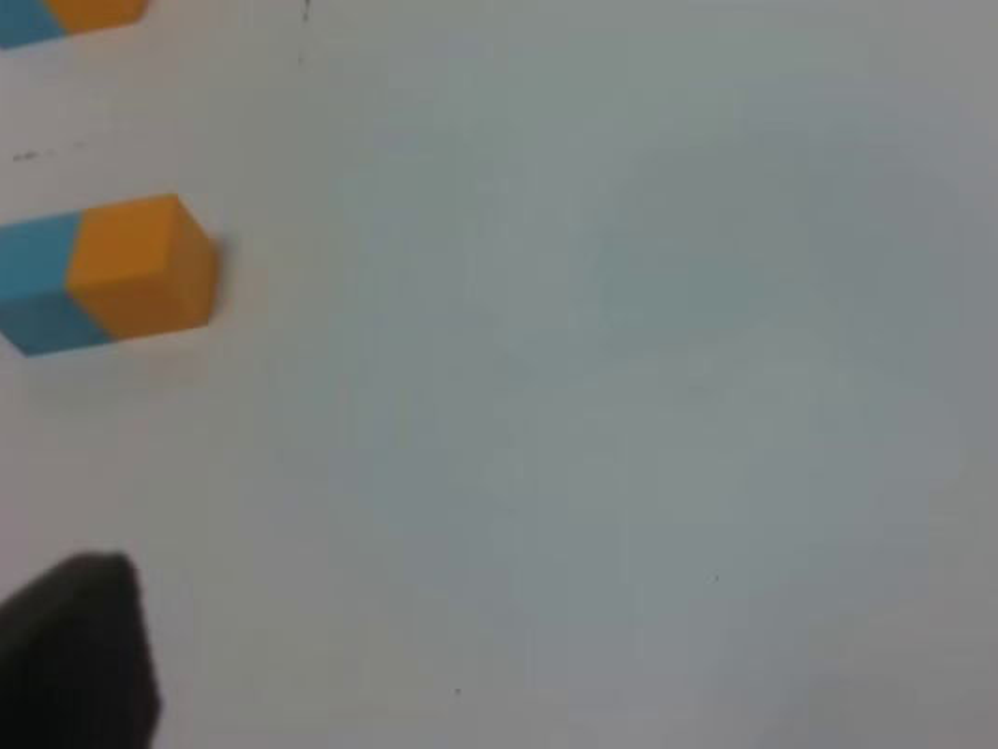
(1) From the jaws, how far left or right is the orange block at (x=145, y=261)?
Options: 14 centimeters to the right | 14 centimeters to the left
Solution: 14 centimeters to the left
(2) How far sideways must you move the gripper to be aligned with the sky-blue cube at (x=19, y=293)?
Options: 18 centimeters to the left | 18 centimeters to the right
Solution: 18 centimeters to the left
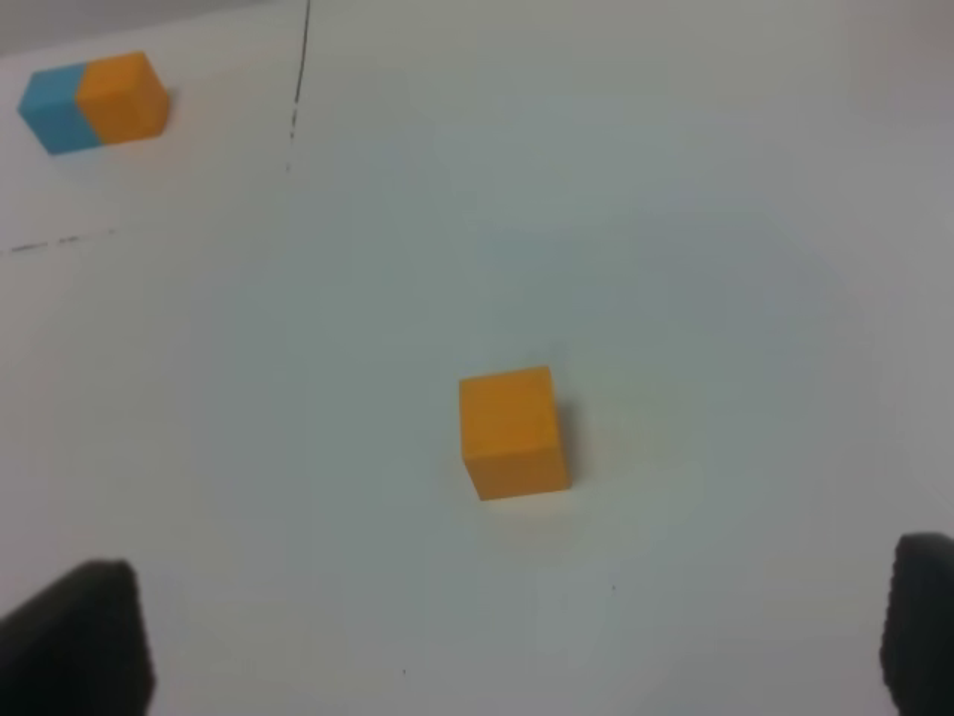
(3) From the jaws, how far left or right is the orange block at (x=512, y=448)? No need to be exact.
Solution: 1 centimeter to the right.
